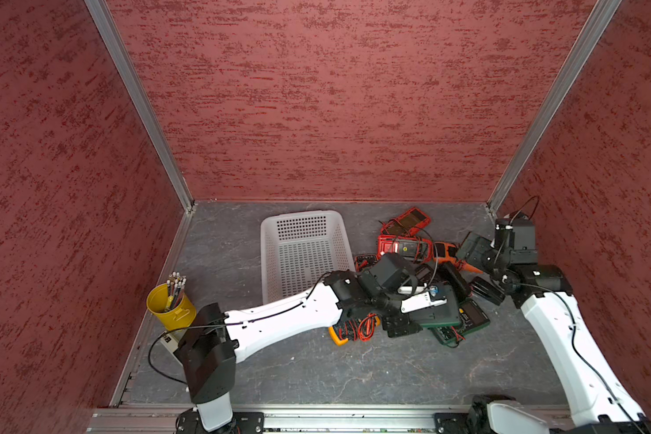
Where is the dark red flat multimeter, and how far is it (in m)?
(408, 223), 1.132 m
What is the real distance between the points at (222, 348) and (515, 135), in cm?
108.4
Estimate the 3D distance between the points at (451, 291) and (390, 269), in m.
0.233
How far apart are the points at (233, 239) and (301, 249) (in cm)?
24.6
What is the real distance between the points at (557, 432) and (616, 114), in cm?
72.0
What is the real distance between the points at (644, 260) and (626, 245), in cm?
5.2
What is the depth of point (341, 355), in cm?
87.0
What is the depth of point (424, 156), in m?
1.111
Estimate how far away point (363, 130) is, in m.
1.022
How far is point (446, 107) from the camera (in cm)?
96.4
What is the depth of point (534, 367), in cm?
85.8
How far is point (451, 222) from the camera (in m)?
1.172
